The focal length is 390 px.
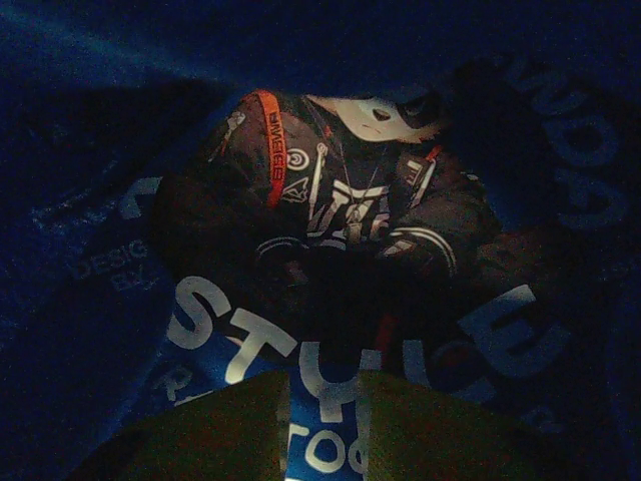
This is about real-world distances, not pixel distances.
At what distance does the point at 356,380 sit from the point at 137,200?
13.1 centimetres

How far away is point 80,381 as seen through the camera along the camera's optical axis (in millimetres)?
156

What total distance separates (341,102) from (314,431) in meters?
0.153

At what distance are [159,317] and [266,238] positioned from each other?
0.057 metres

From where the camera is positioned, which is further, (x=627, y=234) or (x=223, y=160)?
(x=223, y=160)

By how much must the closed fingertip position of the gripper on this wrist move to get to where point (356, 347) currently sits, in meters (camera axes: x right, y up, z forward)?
(0.014, -0.005, 0.057)

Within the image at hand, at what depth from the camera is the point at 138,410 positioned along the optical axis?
5.91 inches

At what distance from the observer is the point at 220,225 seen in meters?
0.182

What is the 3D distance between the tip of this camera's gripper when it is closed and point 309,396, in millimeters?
57

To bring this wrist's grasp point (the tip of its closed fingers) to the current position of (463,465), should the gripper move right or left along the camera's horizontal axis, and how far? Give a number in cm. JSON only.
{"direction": "right", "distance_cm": 2.0}

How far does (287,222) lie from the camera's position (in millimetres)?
179

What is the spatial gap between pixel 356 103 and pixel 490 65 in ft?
0.231

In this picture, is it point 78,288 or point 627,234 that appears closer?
point 627,234

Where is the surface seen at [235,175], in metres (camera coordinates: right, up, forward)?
(-0.039, 0.032, 0.192)

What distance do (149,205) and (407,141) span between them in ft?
0.418

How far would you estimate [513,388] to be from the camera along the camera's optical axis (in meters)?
0.135

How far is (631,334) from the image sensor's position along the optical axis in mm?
137

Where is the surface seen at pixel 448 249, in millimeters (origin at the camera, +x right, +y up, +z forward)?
(55, -3, 162)

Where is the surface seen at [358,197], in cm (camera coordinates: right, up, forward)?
(1.9, 2.0, 17.9)

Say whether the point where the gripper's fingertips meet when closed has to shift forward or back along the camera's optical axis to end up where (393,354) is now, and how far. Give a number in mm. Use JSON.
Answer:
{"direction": "forward", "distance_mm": 54}

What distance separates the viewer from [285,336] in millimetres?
156

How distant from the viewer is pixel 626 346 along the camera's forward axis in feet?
0.446

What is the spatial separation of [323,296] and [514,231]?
3.26 inches

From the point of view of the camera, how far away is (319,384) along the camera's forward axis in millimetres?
146

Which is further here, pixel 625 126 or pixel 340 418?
pixel 625 126
